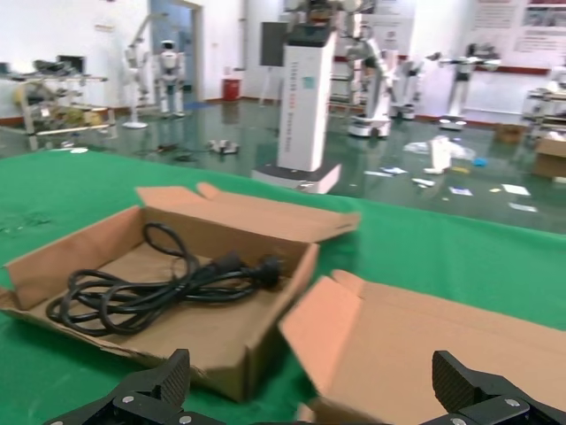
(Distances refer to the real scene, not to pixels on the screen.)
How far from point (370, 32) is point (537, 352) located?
20.604 ft

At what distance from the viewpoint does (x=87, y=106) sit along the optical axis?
4305 mm

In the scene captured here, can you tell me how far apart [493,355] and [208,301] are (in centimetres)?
26.6

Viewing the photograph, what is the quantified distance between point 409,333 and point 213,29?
274.13 inches

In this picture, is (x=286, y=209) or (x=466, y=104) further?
(x=466, y=104)

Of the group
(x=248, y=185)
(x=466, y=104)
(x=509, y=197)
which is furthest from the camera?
(x=466, y=104)

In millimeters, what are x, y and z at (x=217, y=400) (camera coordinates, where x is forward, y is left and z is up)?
(253, 50, -137)

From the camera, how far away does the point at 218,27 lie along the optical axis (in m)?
6.264

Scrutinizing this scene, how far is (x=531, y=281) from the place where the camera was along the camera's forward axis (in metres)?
0.445

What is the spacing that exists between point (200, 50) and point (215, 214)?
6.529 meters

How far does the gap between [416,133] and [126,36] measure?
4.830 meters

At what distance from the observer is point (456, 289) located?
1.370 feet

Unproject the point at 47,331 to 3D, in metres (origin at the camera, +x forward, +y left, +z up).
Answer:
(0.307, 0.213, -0.105)

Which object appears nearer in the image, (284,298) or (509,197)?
(284,298)

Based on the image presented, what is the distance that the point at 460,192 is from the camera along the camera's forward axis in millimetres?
3217

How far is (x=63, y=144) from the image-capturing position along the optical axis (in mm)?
3930

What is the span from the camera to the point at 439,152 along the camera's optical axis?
387.6 cm

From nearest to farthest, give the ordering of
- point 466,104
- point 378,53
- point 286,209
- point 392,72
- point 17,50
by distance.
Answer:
point 286,209
point 17,50
point 378,53
point 392,72
point 466,104

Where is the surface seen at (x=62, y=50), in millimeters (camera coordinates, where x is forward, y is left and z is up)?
(4365, 2837, 2086)

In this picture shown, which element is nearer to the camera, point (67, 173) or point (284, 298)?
point (284, 298)

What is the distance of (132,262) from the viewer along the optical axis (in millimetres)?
426

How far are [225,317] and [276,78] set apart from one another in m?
6.855

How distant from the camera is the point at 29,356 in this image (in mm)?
283
